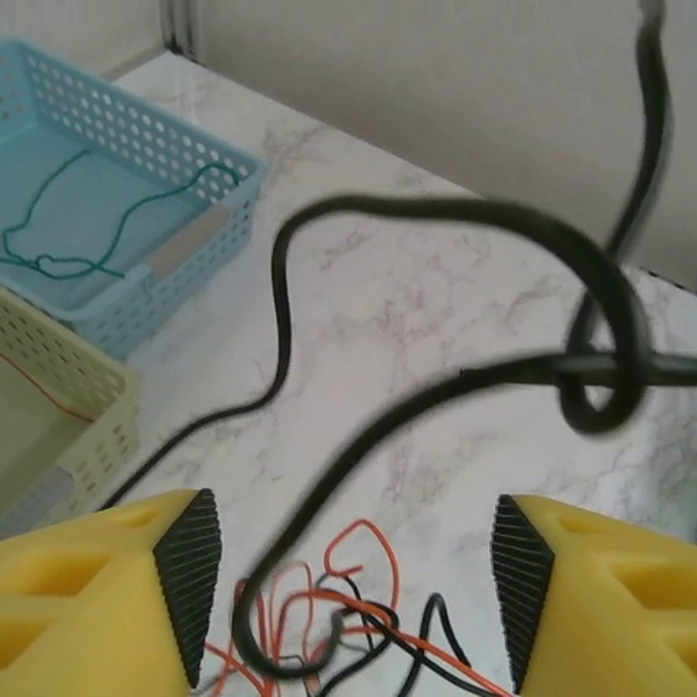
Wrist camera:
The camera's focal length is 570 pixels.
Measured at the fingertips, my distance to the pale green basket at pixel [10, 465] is 35.1 cm.
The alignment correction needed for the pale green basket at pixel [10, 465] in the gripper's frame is 22.6 cm left and 17.1 cm down.
